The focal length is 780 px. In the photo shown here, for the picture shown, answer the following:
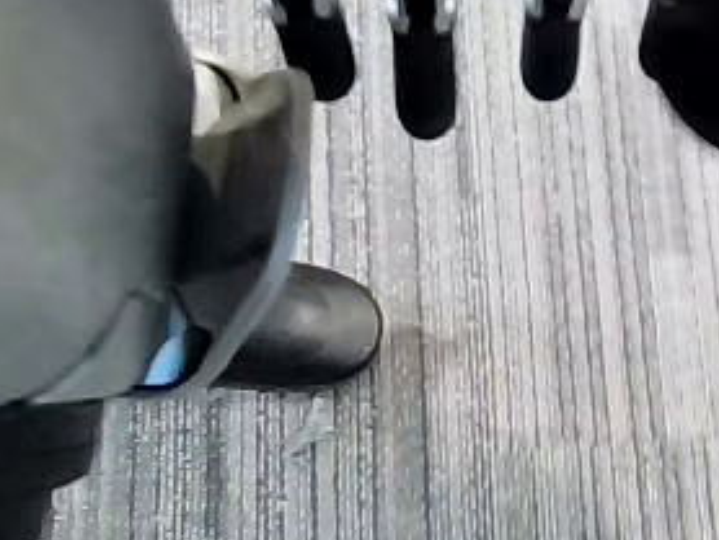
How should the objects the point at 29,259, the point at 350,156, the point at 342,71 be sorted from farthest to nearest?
the point at 350,156, the point at 342,71, the point at 29,259

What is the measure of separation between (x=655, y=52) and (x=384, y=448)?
0.382m

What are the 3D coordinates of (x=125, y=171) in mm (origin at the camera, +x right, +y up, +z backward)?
(-31, 13, -112)

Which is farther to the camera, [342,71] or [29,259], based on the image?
[342,71]

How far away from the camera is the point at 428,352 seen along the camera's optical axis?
43.8cm

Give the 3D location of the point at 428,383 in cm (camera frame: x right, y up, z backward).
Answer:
(3.9, -6.3, -43.4)

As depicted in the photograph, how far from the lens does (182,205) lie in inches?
5.08

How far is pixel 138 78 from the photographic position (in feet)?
0.361

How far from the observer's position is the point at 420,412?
43.1cm

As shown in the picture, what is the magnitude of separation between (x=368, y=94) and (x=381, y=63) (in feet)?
0.069

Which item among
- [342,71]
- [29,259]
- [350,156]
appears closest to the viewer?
[29,259]

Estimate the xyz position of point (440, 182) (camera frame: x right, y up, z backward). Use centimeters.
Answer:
(4.9, 5.2, -45.7)

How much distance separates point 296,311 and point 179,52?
0.276 metres

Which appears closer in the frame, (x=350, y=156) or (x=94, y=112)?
(x=94, y=112)

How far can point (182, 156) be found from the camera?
0.414 feet

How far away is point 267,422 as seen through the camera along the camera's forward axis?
428 millimetres

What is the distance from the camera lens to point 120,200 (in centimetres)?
11.3

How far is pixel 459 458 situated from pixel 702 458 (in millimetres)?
142

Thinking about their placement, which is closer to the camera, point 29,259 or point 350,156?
point 29,259

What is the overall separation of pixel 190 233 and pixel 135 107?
0.087ft

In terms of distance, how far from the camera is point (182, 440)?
16.73 inches

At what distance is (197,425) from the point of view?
0.426m
